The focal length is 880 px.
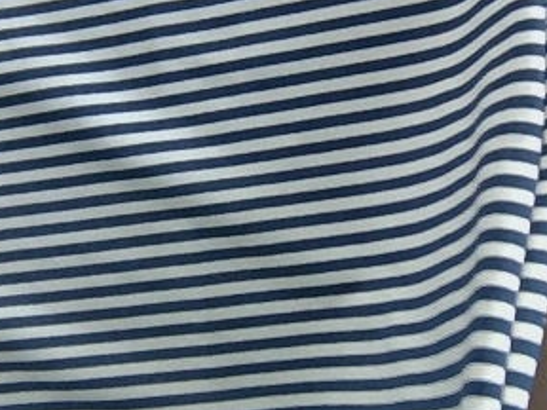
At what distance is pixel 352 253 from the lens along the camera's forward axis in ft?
0.747

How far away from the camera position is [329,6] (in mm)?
232

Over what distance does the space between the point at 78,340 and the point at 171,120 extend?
0.065 metres

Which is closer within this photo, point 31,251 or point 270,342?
point 270,342

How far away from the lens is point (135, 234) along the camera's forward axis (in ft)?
0.810

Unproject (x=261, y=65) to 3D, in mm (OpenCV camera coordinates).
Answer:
(-3, -38, 238)

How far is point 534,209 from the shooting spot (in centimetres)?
20.2

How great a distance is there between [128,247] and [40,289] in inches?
1.10

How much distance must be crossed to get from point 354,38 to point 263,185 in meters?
0.046

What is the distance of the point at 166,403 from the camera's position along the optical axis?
0.792 ft

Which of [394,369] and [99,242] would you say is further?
[99,242]

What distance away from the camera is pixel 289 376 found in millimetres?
232

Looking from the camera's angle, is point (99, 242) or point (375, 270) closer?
point (375, 270)

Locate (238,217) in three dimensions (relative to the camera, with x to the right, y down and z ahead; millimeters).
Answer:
(-9, 3, 237)

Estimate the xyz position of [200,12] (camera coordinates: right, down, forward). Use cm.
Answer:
(-2.0, -5.3, 24.4)

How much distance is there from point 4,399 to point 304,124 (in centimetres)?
11.3

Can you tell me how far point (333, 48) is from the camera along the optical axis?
0.232 m

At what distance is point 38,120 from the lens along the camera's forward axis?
0.255 m

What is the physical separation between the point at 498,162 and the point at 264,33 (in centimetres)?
7.4

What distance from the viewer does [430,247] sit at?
0.219m

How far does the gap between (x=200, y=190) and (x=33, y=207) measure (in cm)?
5.0
